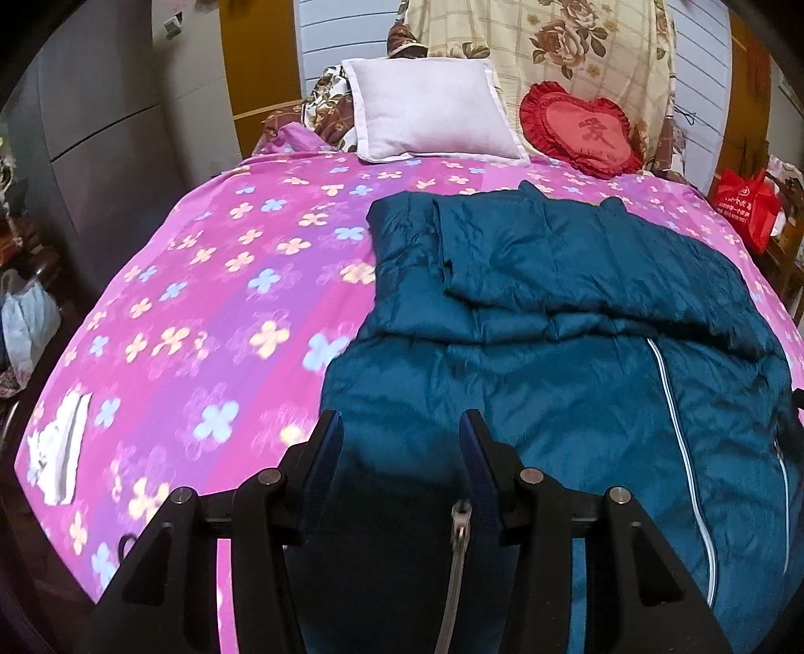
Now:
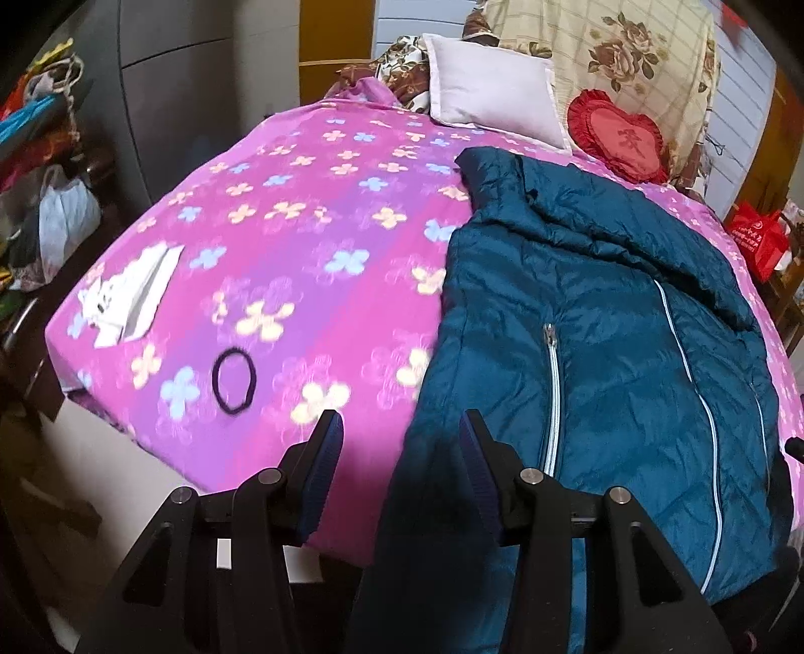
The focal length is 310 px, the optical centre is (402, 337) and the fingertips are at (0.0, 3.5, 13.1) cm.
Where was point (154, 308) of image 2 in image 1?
[74, 471]
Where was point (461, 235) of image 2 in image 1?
[337, 371]
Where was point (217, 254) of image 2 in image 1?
[114, 408]
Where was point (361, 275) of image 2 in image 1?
[226, 445]
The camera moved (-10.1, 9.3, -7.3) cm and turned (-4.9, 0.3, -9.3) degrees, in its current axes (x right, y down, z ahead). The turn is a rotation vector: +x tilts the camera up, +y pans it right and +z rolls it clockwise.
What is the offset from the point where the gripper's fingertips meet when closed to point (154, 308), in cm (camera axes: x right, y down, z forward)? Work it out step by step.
Same point in image 1: (74, 471)
Lens distortion: too large to triangulate
Estimated depth ≈ 22.3 cm
Right of the camera ≈ -23.6 cm
Down from the camera ≈ -2.8 cm
From the fingertips = (right, down, depth) - fingertips = (-23.6, -2.8, 22.3) - (0.0, 3.5, 13.1) = (-23.6, -6.3, 9.2) cm
Is that point where the fingertips would close? no
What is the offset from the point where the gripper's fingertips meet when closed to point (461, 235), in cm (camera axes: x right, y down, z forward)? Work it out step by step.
Same point in image 1: (337, 371)
Lens distortion: small
With the camera's turn undone = (337, 371) rotated by (4.9, -0.3, 9.3) degrees = (333, 333)
Disparity in x = 333 - 461 = -128 px
Pixels from centre = 333 - 402 = -69 px
Depth = (focal length * move right - pixels from centre * move ahead) / disparity = (310 * (-10.1) - (-69) * (-7.3)) / (-128) = (-3131 - 503.7) / (-128) = -3634.7 / (-128) = 28.4 cm
Right of the camera ≈ 5.7 cm
Down from the camera ≈ -9.8 cm
From the fingertips = (right, down, depth) - fingertips = (5.7, -9.8, 28.4) - (0.0, 3.5, 13.1) = (5.7, -13.3, 15.3) cm
Is that point where the fingertips would close? no
